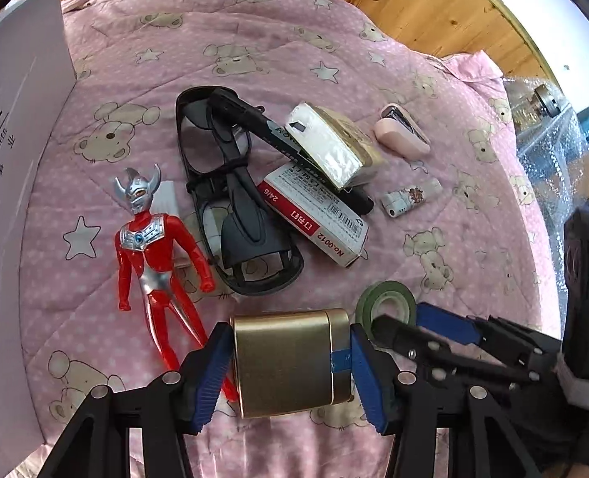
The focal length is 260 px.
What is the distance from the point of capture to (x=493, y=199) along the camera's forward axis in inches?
10.74

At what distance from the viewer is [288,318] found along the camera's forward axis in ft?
0.34

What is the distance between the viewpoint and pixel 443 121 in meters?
0.28

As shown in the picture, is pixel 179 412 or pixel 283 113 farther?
pixel 283 113

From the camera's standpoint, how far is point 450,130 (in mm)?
280

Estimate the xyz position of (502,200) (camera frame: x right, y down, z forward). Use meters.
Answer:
(0.307, -0.065, 0.282)

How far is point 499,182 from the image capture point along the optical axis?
0.29 m

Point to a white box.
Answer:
(10,179)

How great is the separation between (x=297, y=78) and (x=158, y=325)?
0.754ft

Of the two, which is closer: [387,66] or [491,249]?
[491,249]

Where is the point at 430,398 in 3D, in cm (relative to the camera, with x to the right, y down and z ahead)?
(4.3, 4.8, 6.0)

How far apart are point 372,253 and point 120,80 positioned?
0.26 meters

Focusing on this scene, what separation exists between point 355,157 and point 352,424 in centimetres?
17.0

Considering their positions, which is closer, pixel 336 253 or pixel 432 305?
pixel 336 253

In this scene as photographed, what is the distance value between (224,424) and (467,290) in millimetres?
236

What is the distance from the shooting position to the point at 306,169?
6.28 inches

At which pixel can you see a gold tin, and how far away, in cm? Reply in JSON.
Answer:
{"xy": [290, 361], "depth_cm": 9.9}

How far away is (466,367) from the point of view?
0.09m

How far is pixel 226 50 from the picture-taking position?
0.635 feet
